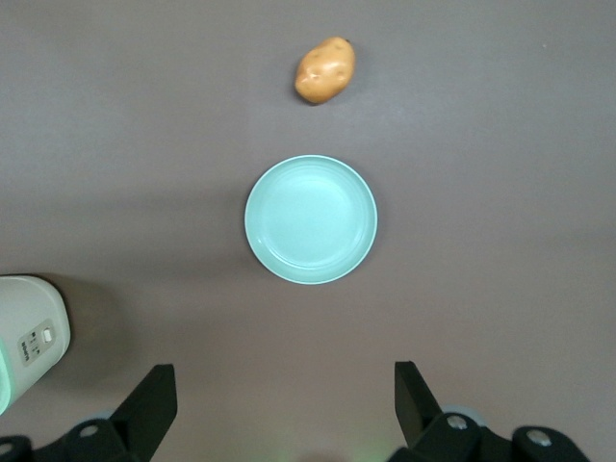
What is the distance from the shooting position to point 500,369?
64.8cm

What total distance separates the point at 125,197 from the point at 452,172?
50.5 centimetres

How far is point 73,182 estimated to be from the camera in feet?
1.84

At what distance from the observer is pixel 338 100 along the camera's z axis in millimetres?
544

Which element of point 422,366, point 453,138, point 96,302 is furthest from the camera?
point 422,366

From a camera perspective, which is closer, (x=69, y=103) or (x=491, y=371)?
(x=69, y=103)

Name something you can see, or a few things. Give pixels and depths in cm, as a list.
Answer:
- potato (325, 69): 48.6 cm
- small button panel (37, 344): 51.6 cm

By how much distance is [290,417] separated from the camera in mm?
660

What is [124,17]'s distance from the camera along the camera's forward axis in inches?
20.21

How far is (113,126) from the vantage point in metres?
0.54

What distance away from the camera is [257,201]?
0.55 metres

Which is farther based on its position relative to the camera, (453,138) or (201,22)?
(453,138)

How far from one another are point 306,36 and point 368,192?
0.789 ft

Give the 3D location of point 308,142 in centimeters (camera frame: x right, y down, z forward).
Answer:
(-0.6, -13.3, 55.6)

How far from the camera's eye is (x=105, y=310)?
607mm

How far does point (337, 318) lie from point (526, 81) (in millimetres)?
464

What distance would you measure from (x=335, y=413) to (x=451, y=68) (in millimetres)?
599

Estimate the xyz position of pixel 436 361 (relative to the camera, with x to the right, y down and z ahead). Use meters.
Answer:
(0.216, 0.226, 0.642)
